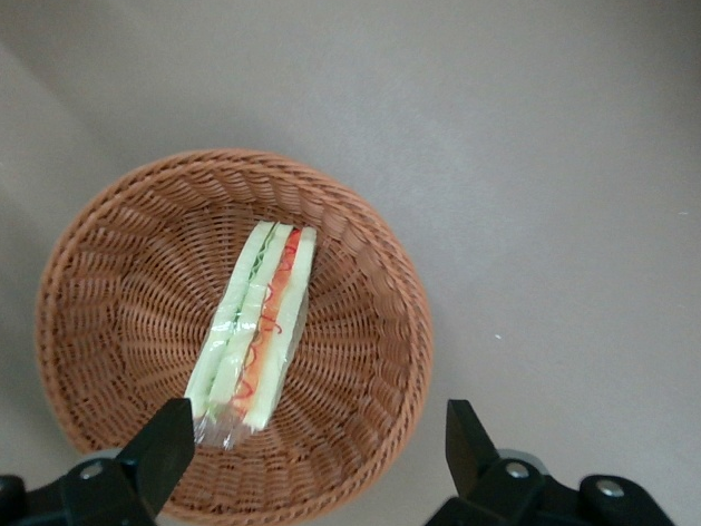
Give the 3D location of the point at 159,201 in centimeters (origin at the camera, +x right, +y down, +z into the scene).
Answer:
(-14.1, -4.6, 32.0)

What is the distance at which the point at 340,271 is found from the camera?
346 millimetres

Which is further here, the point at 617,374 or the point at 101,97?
the point at 617,374

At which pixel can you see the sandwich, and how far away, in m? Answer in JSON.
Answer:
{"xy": [257, 329], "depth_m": 0.267}

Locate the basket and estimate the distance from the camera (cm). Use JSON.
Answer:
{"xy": [363, 251], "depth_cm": 32.5}

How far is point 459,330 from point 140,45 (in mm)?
343

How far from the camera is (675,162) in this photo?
13.65 inches

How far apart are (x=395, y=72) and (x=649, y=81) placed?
0.659ft

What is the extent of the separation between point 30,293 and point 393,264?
0.309 metres

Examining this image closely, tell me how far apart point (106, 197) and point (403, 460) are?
0.324 meters

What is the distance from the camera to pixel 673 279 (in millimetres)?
361

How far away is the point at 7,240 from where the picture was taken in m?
0.360

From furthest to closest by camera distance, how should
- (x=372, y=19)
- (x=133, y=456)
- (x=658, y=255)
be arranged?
(x=658, y=255) > (x=372, y=19) > (x=133, y=456)

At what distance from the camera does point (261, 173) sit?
0.973 feet

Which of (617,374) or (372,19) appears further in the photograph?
(617,374)

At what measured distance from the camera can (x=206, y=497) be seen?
0.346 meters

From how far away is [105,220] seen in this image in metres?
0.308

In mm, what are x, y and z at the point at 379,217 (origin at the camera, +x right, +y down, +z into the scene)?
(20, -31, 300)

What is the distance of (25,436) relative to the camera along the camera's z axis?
1.267 feet
